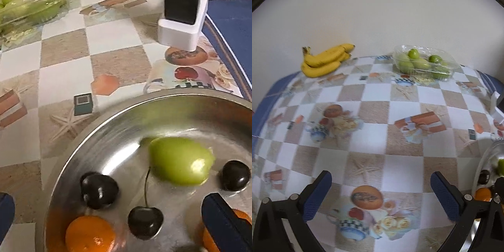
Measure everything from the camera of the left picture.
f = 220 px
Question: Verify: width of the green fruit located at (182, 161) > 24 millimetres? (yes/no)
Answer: Yes.

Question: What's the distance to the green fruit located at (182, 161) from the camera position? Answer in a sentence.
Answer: The z-distance from the camera to the green fruit located at (182, 161) is 15.4 centimetres.

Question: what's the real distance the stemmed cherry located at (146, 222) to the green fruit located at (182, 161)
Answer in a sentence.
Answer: The direct distance between the stemmed cherry located at (146, 222) and the green fruit located at (182, 161) works out to 5.2 centimetres.

